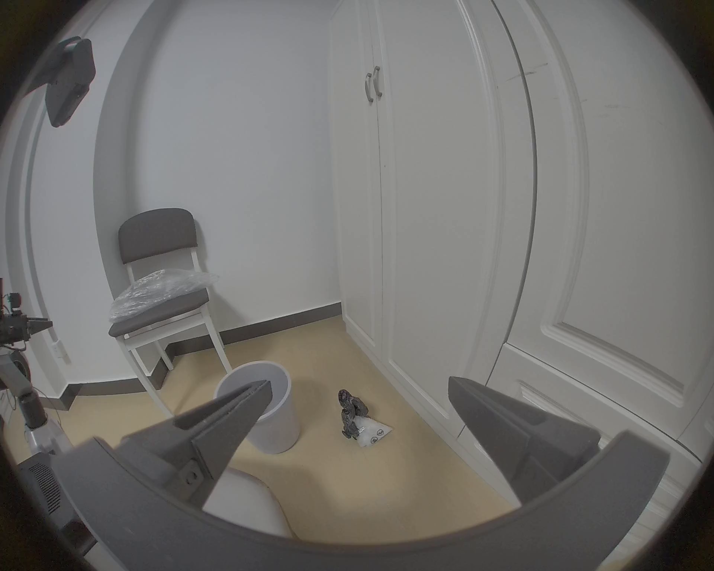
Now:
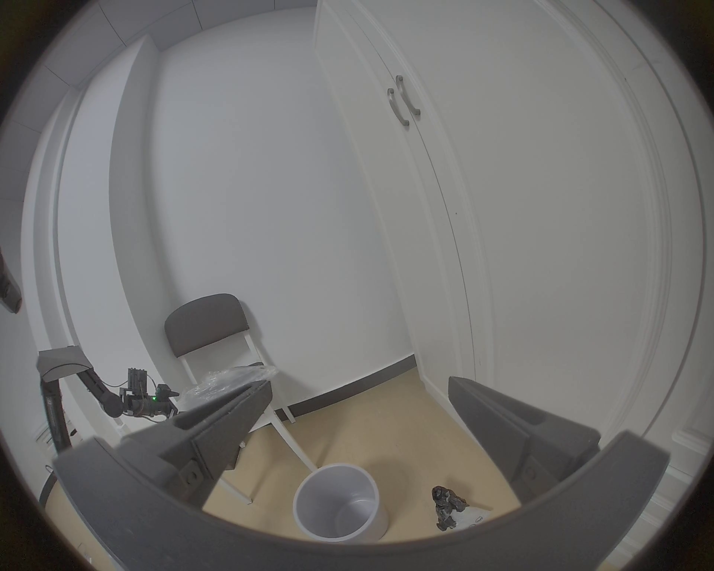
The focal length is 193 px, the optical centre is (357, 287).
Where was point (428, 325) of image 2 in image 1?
[354, 261]
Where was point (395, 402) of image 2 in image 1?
[318, 338]
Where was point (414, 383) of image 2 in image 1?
[337, 325]
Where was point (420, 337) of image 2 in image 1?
[346, 275]
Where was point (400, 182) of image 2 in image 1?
[356, 142]
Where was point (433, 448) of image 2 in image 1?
[345, 374]
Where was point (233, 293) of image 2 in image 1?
[189, 209]
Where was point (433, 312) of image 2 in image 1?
[358, 247]
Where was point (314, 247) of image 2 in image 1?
[273, 184]
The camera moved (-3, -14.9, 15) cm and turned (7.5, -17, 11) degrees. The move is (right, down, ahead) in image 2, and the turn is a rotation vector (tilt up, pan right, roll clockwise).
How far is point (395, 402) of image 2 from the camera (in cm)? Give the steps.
Same point in image 1: (318, 338)
Lens distortion: too large to triangulate
Depth by eye ≈ 87.6 cm
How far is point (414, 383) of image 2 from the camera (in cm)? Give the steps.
Same point in image 1: (337, 325)
Lens distortion: too large to triangulate
Depth by eye ≈ 96.1 cm
